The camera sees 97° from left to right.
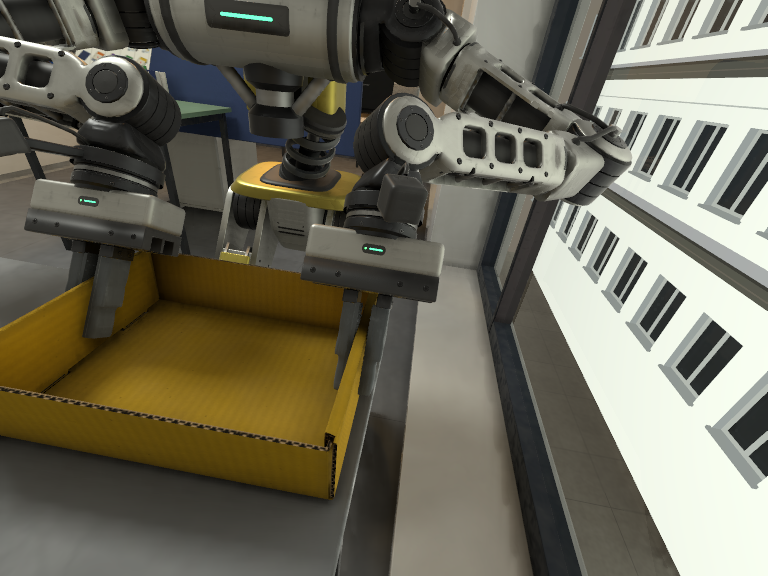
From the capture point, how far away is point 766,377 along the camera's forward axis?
5319 millimetres

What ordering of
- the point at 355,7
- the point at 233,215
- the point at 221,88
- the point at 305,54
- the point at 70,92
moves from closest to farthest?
1. the point at 70,92
2. the point at 355,7
3. the point at 305,54
4. the point at 233,215
5. the point at 221,88

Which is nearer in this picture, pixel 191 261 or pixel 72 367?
pixel 72 367

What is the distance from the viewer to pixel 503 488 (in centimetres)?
88.1

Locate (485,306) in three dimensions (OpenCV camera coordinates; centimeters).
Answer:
(47.1, 8.6, 157.1)

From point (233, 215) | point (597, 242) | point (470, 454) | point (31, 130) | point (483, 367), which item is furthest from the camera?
point (597, 242)

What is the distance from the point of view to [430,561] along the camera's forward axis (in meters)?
0.730

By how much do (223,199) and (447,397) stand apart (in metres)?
2.192

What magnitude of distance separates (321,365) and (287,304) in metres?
0.086

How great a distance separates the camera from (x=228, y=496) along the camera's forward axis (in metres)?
0.229

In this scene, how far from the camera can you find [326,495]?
22.7 cm

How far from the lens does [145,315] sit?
368 mm

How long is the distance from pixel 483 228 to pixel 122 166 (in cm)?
168.6

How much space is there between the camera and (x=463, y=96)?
461mm

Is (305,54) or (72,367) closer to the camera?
(72,367)

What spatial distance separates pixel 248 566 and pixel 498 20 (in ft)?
5.781

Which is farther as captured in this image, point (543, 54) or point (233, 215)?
point (543, 54)

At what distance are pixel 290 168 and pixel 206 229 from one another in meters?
1.956

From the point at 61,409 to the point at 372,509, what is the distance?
940 millimetres

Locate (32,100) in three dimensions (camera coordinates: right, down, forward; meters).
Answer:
(-0.305, -0.163, 0.294)

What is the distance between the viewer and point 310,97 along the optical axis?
0.555 m

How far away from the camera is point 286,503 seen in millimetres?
229

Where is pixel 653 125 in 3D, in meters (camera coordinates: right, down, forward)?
(7.161, -4.318, 9.003)
